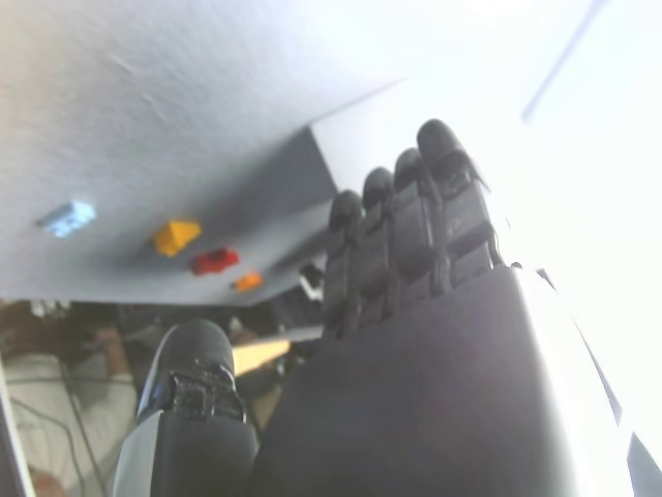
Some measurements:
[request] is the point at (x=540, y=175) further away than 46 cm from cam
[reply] no
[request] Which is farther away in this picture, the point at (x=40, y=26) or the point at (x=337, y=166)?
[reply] point at (x=337, y=166)
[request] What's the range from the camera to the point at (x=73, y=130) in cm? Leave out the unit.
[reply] 18.6
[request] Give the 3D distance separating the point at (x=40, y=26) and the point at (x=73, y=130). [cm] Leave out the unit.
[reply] 6.5
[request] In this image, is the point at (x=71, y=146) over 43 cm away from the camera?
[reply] no
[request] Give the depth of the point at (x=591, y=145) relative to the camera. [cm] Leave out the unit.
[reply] 37.3
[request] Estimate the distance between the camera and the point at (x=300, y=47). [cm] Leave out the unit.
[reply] 19.6
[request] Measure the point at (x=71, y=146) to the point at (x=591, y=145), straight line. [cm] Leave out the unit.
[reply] 46.6
